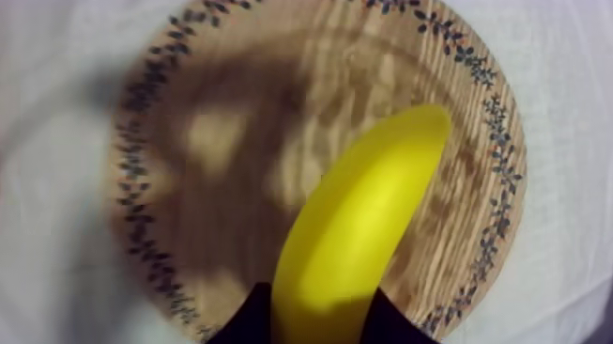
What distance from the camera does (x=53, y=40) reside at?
231mm

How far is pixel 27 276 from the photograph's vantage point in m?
0.257

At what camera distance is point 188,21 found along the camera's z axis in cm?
24.3

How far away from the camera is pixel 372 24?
0.865ft

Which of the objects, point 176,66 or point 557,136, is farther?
point 557,136

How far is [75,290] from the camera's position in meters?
0.265

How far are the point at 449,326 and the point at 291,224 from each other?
0.172 m

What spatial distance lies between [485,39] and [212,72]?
227 mm

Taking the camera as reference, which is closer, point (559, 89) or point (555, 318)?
point (559, 89)

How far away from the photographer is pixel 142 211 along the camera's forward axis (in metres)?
0.258

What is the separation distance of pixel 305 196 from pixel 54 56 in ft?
0.785

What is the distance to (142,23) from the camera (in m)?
0.241

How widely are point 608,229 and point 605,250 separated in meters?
0.026

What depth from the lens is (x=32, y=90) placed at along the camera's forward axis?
235 millimetres

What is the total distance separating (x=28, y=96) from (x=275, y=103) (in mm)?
215

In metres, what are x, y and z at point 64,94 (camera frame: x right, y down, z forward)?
(-0.195, -0.063, 0.241)

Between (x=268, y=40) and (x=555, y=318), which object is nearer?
(x=268, y=40)

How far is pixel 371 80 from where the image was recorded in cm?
27.3

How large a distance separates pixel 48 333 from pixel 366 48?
39.5 centimetres

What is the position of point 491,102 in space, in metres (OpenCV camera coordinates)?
(0.153, -0.057, 0.269)

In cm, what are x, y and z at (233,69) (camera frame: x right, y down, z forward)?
(-5.4, -7.6, 25.7)
